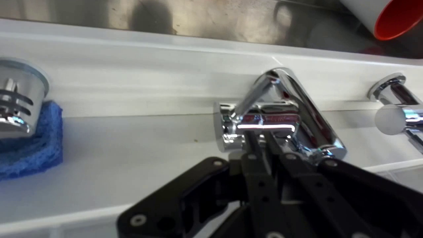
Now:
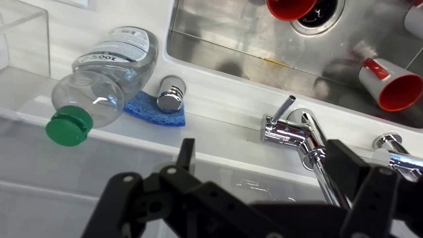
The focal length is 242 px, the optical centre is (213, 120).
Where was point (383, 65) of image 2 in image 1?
out of view
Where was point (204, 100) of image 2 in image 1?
[98, 92]
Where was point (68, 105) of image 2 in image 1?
out of view
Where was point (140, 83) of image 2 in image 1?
out of view
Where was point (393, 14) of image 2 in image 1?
out of view
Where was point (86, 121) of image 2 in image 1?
out of view
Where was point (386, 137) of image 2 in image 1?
[387, 81]
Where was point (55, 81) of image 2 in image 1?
out of view
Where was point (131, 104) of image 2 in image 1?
out of view
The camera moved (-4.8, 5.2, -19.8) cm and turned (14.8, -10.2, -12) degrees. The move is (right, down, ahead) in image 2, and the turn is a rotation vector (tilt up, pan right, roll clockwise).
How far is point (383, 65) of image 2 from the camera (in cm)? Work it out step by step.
Same point in image 1: out of view, so can't triangulate
Depth ≈ 52.6 cm
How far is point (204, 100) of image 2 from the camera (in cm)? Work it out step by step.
Same point in image 1: (98, 92)
Lens distortion: small
Without the rotation = (98, 92) rotated by (-14.8, 10.2, 12) degrees = (149, 137)
Disparity in x = 149 - 204 = -55 px
Pixels from centre = 149 - 213 = -64 px
Depth = (focal length × move right - pixels from centre × move ahead) / disparity = (242 × (-4.8) - (-64) × (-19.8)) / (-55) = (-1161.6 - 1267.2) / (-55) = -2428.8 / (-55) = 44.2 cm
